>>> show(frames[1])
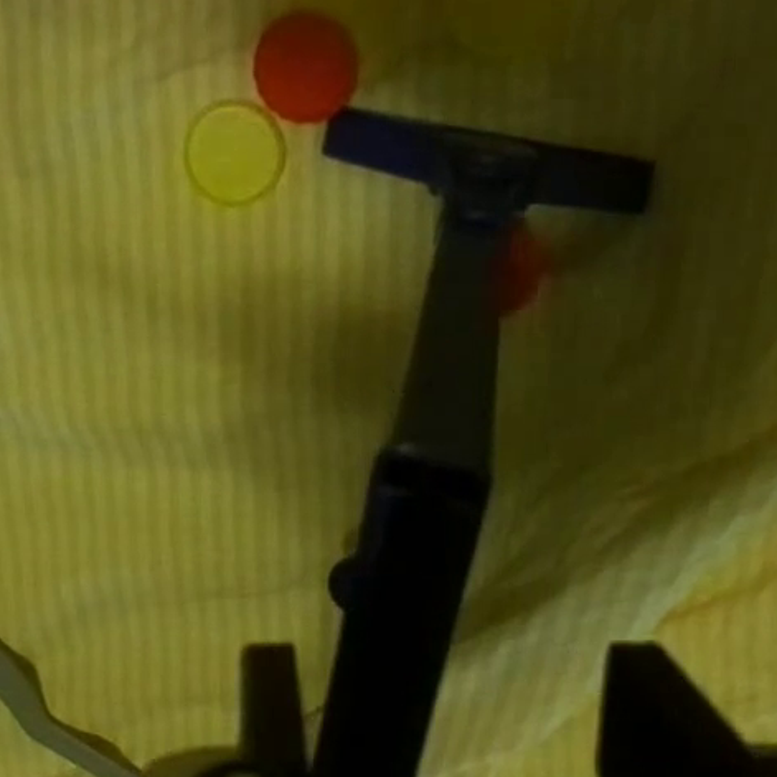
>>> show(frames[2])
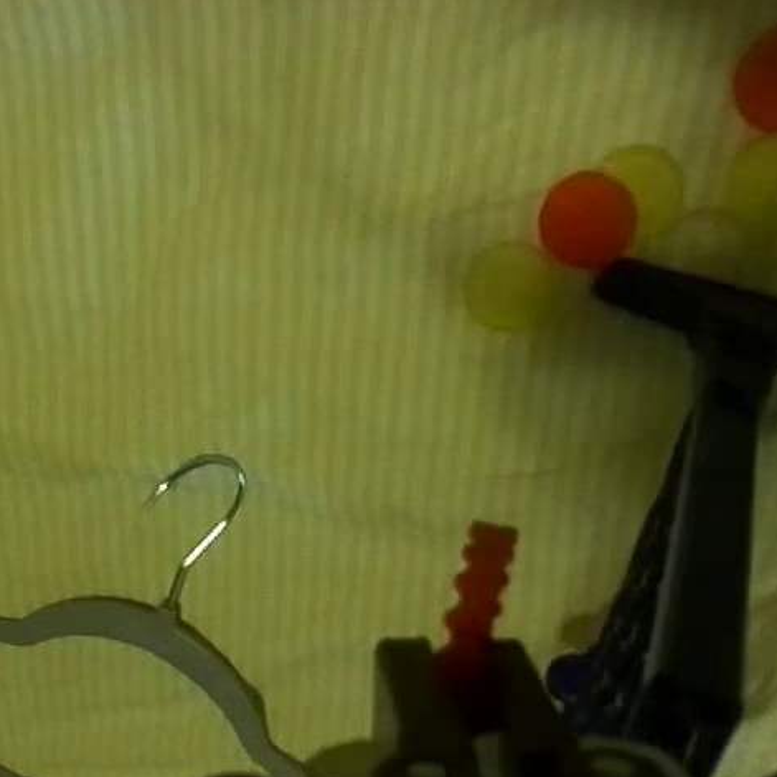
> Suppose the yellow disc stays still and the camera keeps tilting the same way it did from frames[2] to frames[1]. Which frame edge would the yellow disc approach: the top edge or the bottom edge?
the top edge
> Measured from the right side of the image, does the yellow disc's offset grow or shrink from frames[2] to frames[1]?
grow
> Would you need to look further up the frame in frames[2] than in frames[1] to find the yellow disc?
no
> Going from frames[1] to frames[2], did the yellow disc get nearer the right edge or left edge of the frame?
right edge
